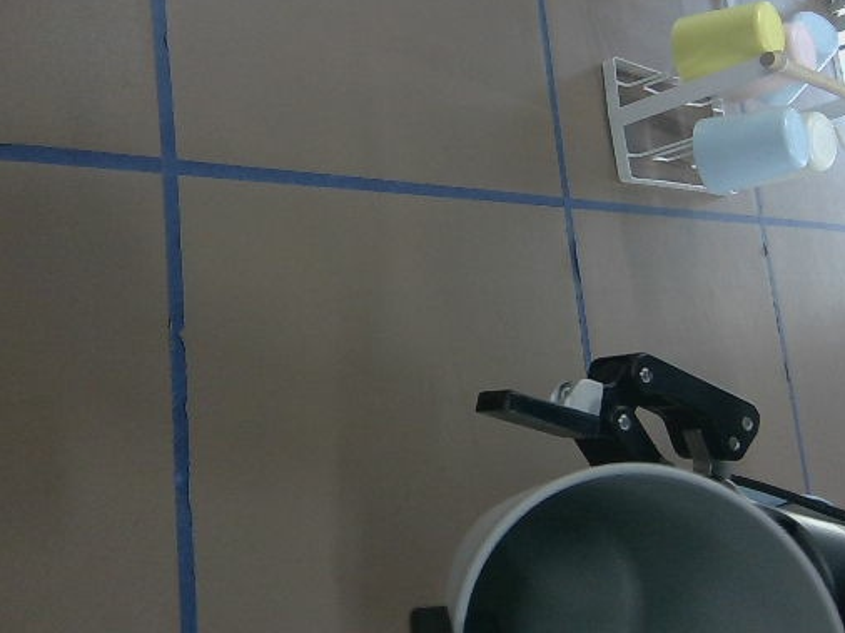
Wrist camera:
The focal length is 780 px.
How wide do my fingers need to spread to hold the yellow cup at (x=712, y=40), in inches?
2.2 inches.
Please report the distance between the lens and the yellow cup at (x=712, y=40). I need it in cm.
73.2 centimetres.
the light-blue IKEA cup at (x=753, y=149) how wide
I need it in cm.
6.6 centimetres.
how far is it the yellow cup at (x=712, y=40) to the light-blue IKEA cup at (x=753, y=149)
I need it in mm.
112 millimetres.
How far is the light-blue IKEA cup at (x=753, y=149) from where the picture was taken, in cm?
75.0 centimetres.
